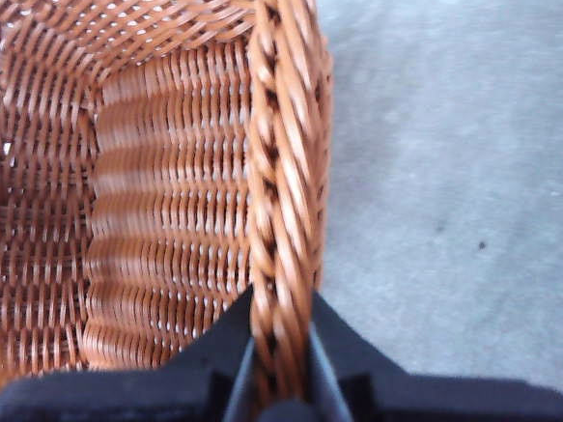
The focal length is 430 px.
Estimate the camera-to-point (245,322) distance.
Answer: In this image, the depth of point (245,322) is roughly 99 millimetres.
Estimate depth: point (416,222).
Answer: Along the camera's viewing axis, point (416,222) is 264 millimetres out.
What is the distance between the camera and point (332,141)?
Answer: The distance from the camera to point (332,141) is 308 millimetres.
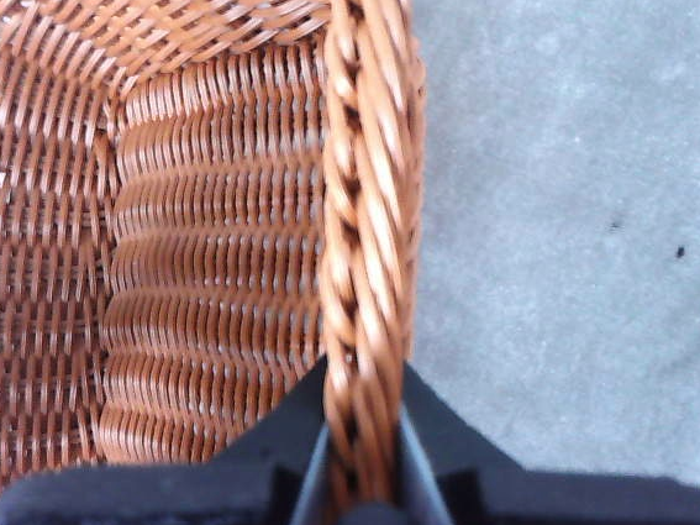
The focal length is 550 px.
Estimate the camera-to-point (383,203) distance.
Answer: In this image, the depth of point (383,203) is roughly 97 millimetres.
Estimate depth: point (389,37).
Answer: Along the camera's viewing axis, point (389,37) is 98 millimetres out.
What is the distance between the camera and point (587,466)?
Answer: The distance from the camera to point (587,466) is 208 millimetres.
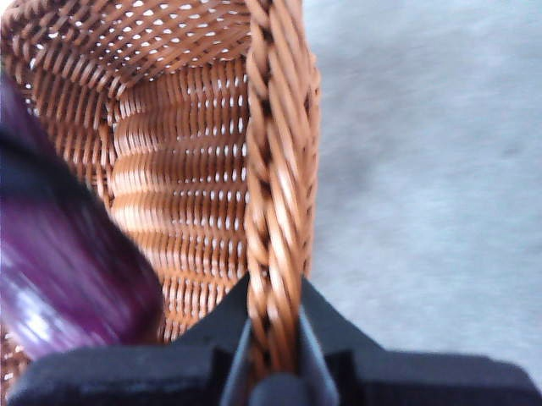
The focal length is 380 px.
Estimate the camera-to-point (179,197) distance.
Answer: In this image, the depth of point (179,197) is roughly 223 millimetres.
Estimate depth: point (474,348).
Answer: Along the camera's viewing axis, point (474,348) is 212 millimetres out.
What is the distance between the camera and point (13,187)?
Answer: The distance from the camera to point (13,187) is 130 millimetres.
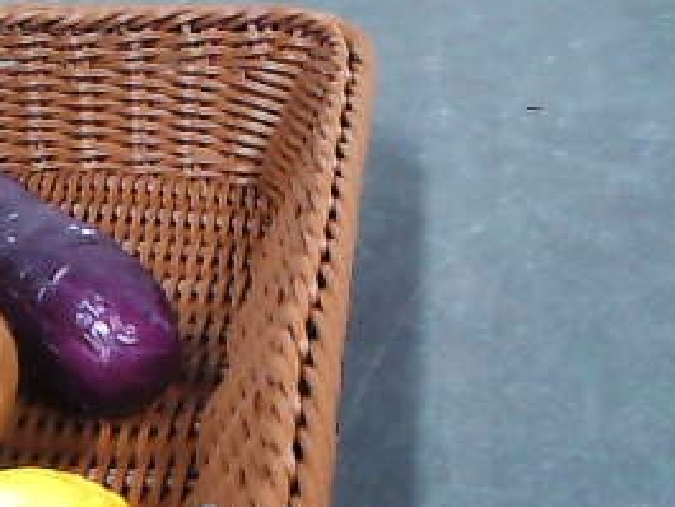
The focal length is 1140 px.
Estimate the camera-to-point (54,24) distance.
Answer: In this image, the depth of point (54,24) is roughly 406 millimetres.
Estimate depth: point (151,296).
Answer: Along the camera's viewing axis, point (151,296) is 291 millimetres out.
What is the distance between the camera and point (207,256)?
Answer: The distance from the camera to point (207,256) is 378 millimetres.
